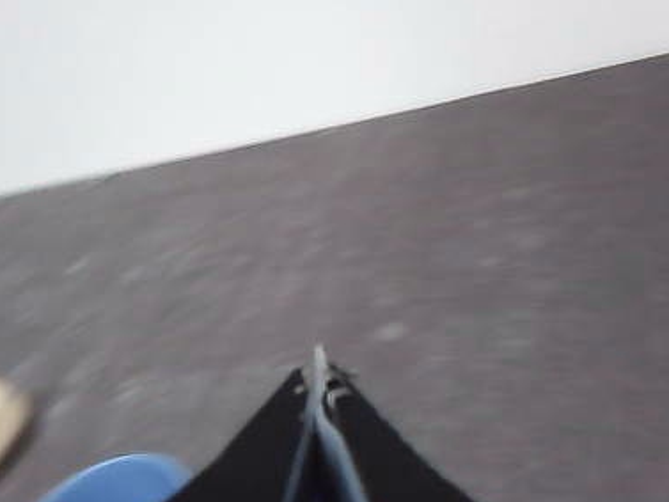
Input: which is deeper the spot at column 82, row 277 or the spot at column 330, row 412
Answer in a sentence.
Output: Of the spot at column 82, row 277 and the spot at column 330, row 412, the one farther from the camera is the spot at column 82, row 277.
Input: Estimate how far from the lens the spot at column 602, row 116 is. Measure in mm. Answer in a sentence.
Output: From where the picture was taken, the spot at column 602, row 116 is about 664mm away.
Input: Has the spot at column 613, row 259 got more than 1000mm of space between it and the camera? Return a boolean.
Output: false
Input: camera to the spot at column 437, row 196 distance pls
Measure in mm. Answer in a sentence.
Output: The spot at column 437, row 196 sits 648mm from the camera.
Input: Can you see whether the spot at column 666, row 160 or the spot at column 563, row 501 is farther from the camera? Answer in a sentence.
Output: Of the spot at column 666, row 160 and the spot at column 563, row 501, the camera is farther from the spot at column 666, row 160.
